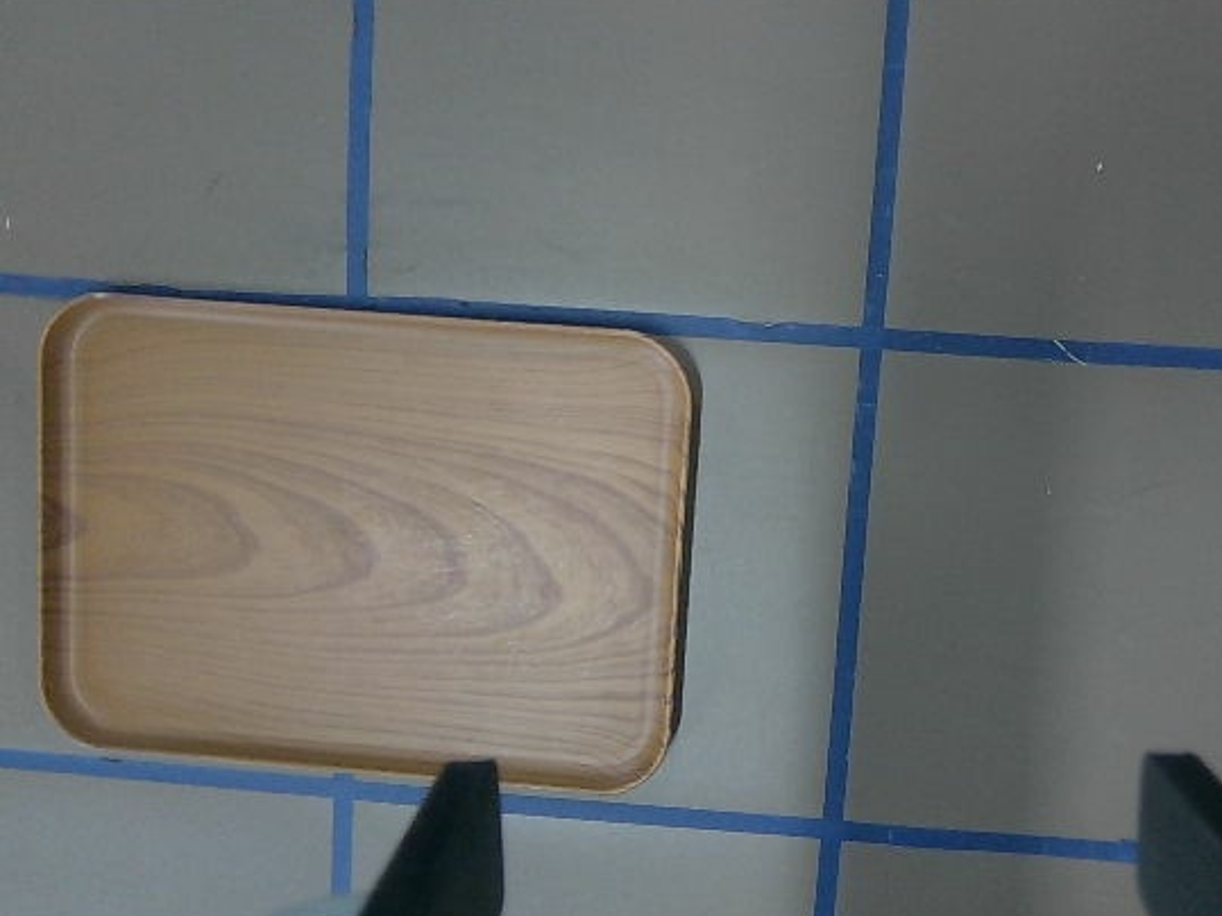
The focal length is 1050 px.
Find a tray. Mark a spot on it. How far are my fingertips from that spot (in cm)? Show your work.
Where the fingertips would meet: at (812, 785), depth ≈ 16.0 cm
Tray: at (350, 540), depth ≈ 50.7 cm
Forward = object depth - fingertip depth = 50.7 - 16.0 = 34.7 cm
Right of the fingertips ≈ -19.6 cm
Down from the fingertips ≈ 0.7 cm
Distance = √(forward² + right² + down²) = √(34.7² + (-19.6)² + 0.7²) = 39.9 cm
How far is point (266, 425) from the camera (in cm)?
50.3
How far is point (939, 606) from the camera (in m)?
0.500
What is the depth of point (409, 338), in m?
0.496
